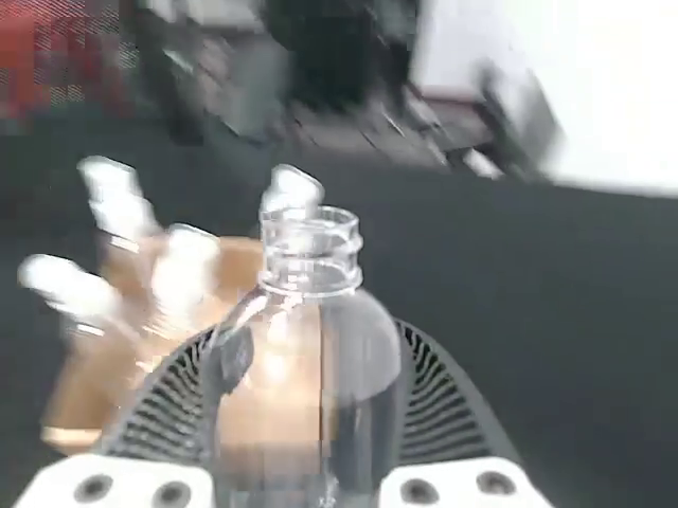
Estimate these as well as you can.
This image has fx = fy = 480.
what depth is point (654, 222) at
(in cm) about 43.9 centimeters
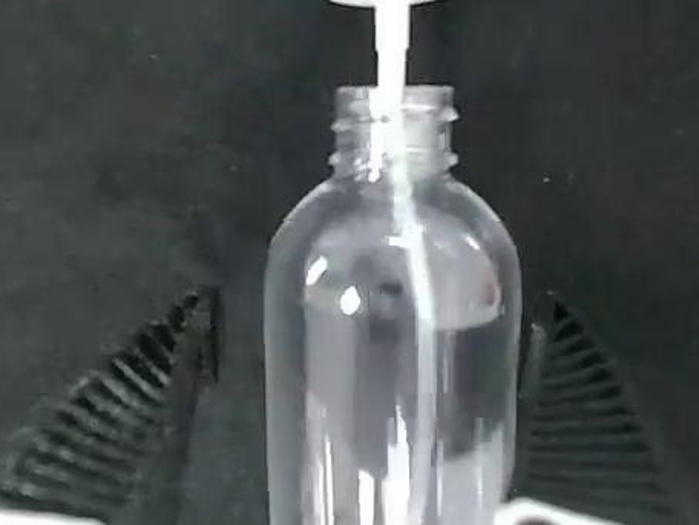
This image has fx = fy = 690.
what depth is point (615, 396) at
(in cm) about 10.6 centimeters
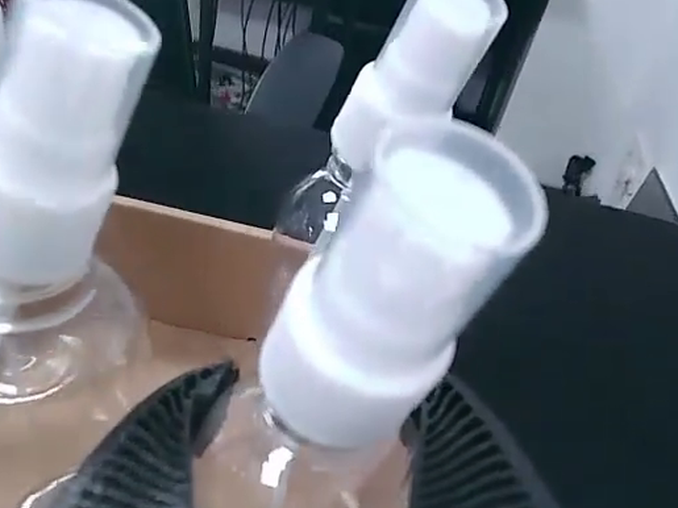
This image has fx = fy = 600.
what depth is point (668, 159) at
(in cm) about 127.2 centimeters
